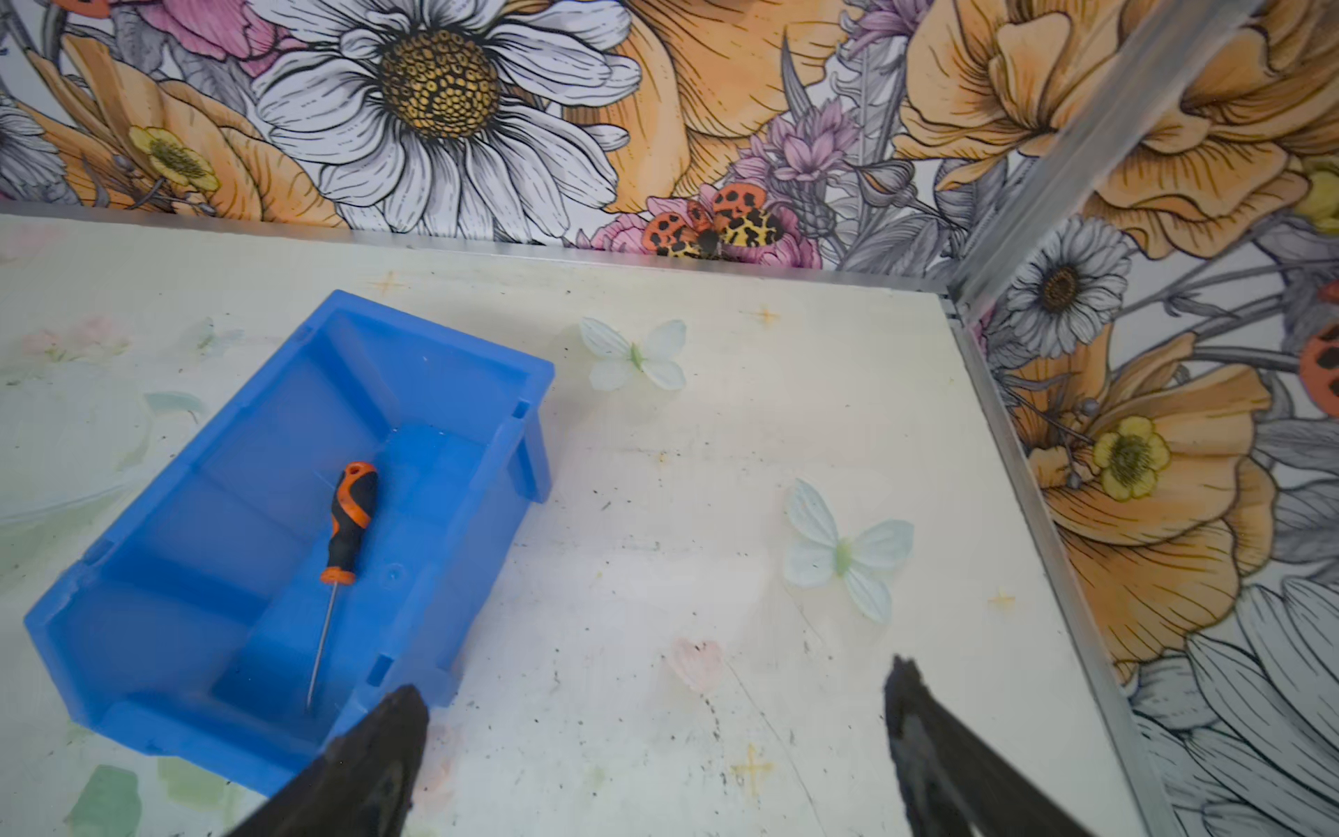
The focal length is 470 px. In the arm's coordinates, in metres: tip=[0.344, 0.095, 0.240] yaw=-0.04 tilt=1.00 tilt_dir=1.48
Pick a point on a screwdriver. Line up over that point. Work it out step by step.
Screwdriver: at (356, 495)
Where the gripper would land: (624, 720)
Offset right in the image ~ -0.187 m
Offset up in the image ~ 0.126 m
Image right, in the arm's axes = (cos(yaw), sin(yaw)) = (cos(-0.04), sin(-0.04)) = (0.999, -0.040)
Image up, in the arm's axes = (-sin(yaw), cos(yaw)) = (0.040, 0.999)
Move = offset right * image right + offset up * image up = -0.187 * (0.999, -0.040) + 0.126 * (0.040, 0.999) = (-0.182, 0.133) m
Goal = tip + move = (0.344, 0.095) + (-0.182, 0.133) = (0.162, 0.228) m
Length of the move = sqrt((-0.182)**2 + 0.133**2) = 0.225 m
Lined up before moving (within 0.02 m)? 0.225 >= 0.02, so no
